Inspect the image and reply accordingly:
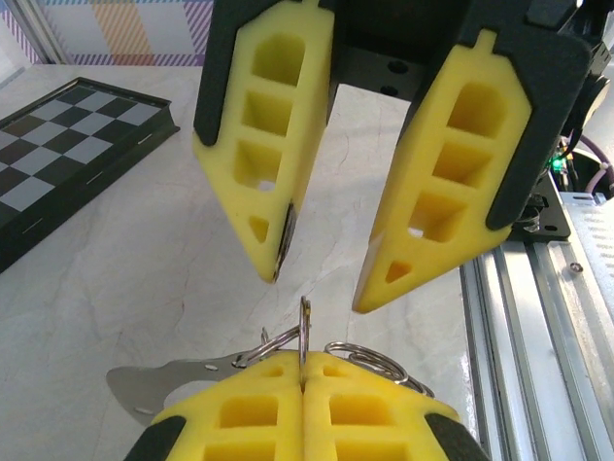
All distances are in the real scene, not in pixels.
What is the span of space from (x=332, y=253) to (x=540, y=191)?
0.746 ft

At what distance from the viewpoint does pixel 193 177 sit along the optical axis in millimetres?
444

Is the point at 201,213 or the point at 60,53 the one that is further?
the point at 60,53

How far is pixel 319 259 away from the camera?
35.6 cm

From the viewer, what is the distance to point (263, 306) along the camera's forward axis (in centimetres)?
32.5

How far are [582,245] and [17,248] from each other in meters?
0.537

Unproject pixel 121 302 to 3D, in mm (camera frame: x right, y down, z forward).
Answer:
(-164, 64, 334)

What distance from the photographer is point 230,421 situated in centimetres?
7.2

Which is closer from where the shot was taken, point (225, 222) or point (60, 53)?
point (225, 222)

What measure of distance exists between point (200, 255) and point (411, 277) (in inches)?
12.03

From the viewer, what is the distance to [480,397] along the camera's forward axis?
268 mm

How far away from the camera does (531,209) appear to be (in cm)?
36.4

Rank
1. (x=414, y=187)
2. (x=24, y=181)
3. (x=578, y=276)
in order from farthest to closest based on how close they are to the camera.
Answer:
(x=24, y=181) > (x=578, y=276) > (x=414, y=187)

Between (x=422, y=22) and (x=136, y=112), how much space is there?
0.453 meters

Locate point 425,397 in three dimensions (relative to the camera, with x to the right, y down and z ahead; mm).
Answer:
(22, 31, 70)

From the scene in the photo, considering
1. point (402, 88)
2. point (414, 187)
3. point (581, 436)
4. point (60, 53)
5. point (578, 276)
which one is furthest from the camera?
point (60, 53)

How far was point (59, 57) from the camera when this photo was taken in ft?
2.395

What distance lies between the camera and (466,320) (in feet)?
1.017

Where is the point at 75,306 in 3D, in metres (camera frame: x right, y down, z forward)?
(-0.206, 0.068, 0.333)

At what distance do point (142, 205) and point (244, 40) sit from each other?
37.5cm

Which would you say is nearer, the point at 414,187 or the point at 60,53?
the point at 414,187

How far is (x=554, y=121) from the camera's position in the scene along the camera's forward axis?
78 mm

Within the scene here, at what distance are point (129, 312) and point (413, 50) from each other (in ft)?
1.013
